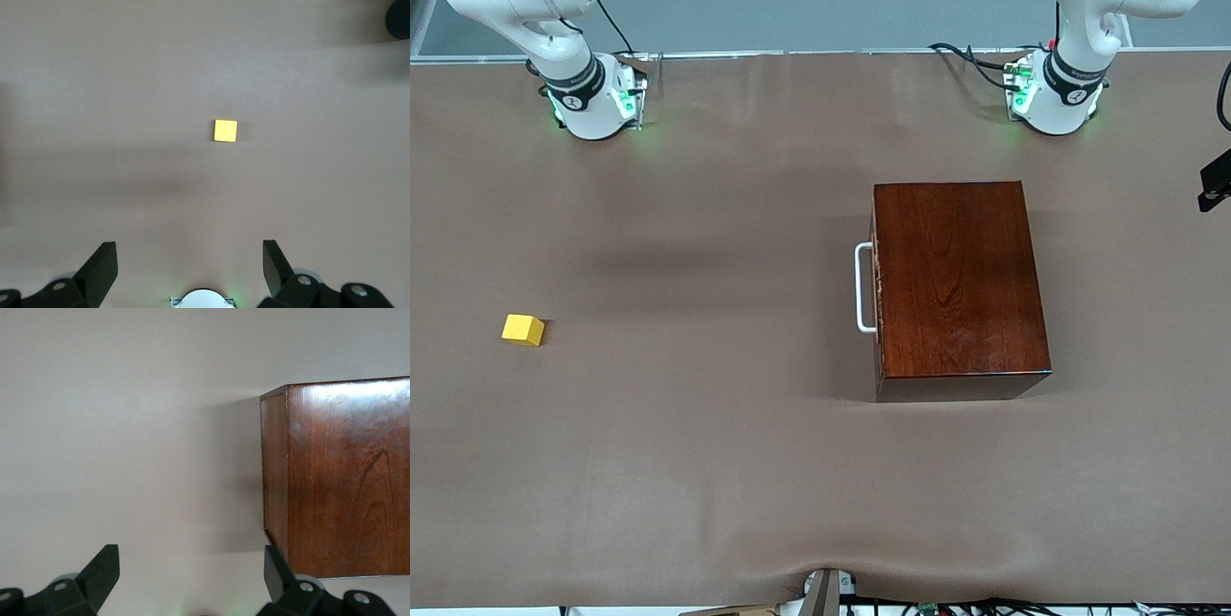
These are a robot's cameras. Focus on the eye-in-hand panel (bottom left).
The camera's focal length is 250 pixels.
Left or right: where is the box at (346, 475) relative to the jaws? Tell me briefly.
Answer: Right for the box at (346, 475).
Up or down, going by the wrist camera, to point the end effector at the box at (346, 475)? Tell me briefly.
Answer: Shift up, then it points at the box at (346, 475).
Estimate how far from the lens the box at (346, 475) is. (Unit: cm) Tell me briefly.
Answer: About 41 cm.
